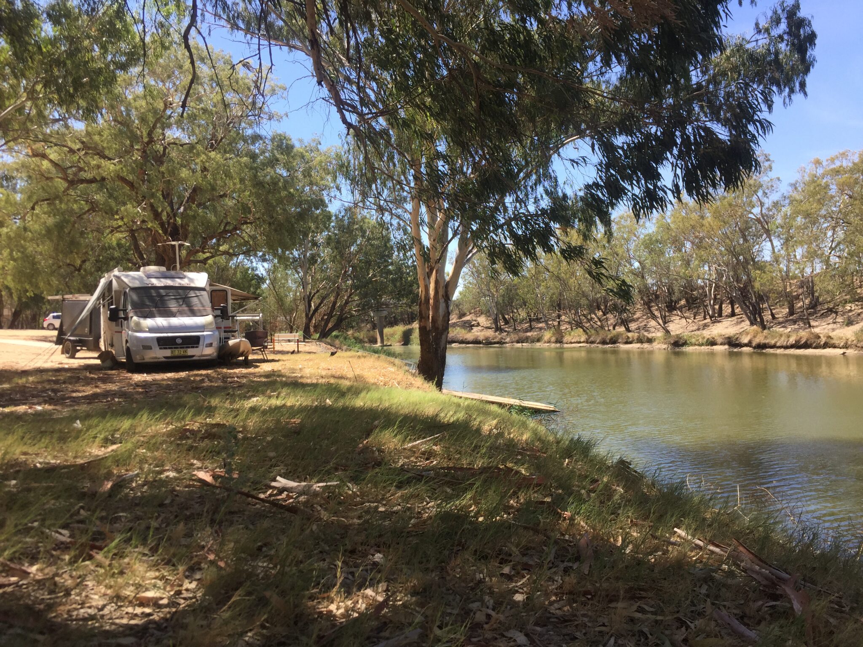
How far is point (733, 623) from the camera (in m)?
2.996
